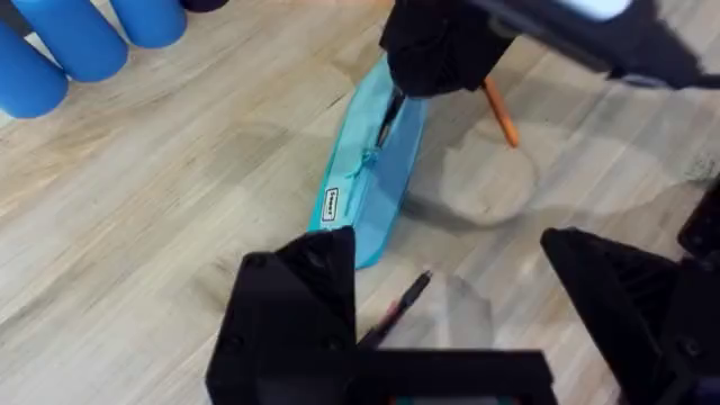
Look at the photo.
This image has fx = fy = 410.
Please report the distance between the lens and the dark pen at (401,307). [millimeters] ~402 mm
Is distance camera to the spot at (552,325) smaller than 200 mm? no
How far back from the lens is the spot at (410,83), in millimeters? ~342 mm
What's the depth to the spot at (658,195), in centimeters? ~46.5 cm
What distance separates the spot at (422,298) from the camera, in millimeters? ~411 mm
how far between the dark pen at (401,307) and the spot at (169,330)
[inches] ~8.7 in
